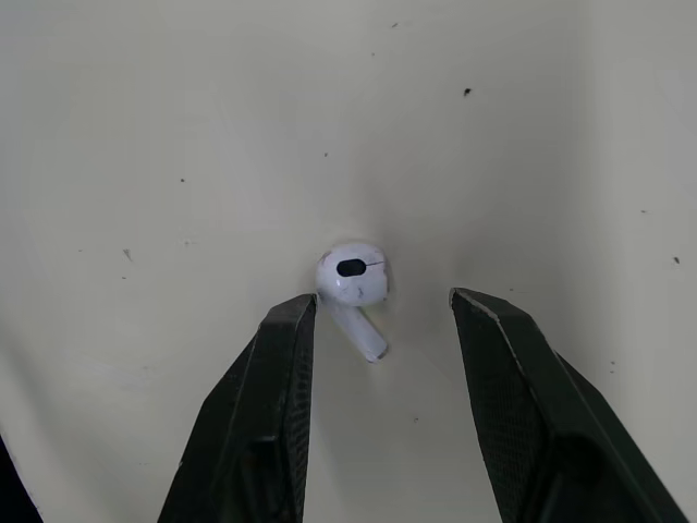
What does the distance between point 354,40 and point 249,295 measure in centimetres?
6.4

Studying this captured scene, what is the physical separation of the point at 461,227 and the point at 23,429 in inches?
5.39

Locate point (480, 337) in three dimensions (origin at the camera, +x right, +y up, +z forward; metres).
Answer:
(0.025, -0.014, 0.081)

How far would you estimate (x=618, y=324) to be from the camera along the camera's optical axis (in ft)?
0.347

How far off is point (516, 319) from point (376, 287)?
35 mm

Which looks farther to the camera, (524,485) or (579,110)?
(579,110)

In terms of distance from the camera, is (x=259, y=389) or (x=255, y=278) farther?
(x=255, y=278)

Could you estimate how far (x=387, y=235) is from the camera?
0.101 m

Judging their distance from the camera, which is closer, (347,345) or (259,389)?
(259,389)

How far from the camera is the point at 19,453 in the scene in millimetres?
126

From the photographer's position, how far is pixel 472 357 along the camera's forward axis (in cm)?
8.6

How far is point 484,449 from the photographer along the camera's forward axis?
0.083 meters

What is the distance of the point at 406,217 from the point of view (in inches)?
3.93

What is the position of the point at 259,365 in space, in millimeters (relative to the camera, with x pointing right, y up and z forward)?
(-15, -16, 69)

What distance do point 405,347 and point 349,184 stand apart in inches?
1.67

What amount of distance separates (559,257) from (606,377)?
0.117ft

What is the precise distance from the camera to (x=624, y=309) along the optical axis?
0.105 m

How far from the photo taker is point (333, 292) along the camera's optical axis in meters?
0.101

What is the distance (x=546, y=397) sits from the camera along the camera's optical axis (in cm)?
6.1

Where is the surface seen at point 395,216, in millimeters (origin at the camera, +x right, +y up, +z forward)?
(11, 11, 100)
